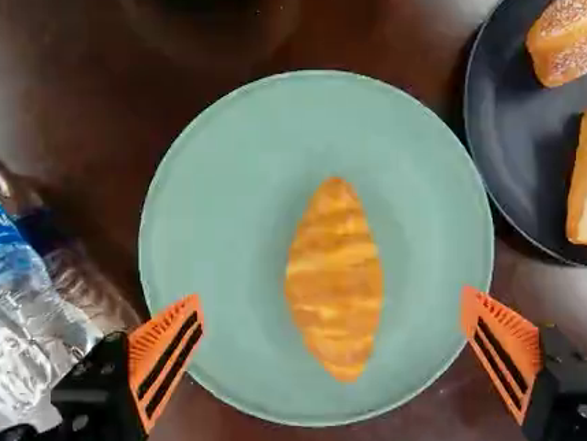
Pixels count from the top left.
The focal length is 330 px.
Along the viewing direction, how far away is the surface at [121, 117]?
10 in

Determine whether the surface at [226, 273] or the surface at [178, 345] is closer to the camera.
the surface at [178, 345]

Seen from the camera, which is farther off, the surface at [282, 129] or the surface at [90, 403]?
the surface at [282, 129]

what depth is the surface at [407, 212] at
10 in

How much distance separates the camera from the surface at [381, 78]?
10 in

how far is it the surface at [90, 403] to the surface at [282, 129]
8 in

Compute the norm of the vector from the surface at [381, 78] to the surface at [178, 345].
9 in

